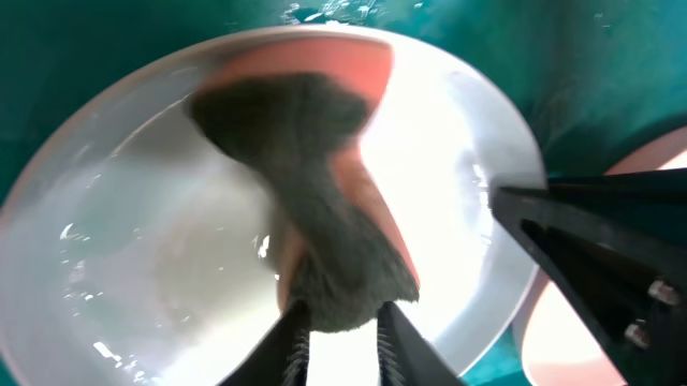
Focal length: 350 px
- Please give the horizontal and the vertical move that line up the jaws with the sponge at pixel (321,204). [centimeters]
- left 0.7 cm, then up 1.6 cm
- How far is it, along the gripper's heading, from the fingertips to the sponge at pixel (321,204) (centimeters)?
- 3.6 cm
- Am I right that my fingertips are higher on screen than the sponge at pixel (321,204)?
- no
